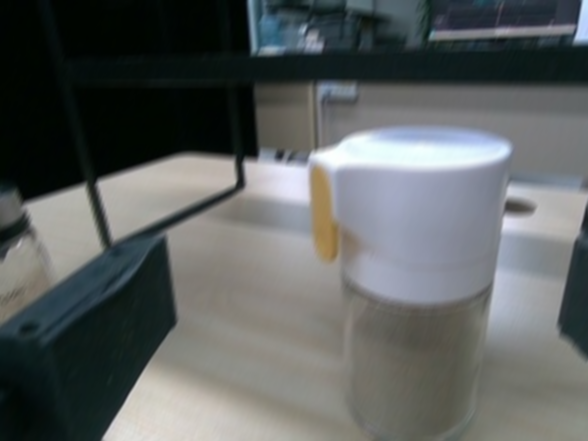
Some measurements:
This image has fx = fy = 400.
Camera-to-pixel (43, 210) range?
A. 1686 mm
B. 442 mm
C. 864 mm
B
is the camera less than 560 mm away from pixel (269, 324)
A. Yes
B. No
A
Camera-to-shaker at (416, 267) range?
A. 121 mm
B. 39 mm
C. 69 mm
A
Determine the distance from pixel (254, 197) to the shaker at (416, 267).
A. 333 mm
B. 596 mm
A
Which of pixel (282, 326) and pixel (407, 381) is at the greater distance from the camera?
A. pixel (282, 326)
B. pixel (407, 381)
A
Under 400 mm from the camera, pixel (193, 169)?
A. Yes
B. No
B
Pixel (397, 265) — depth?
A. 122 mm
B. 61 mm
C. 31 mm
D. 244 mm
A
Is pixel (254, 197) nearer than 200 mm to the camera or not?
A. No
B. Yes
A
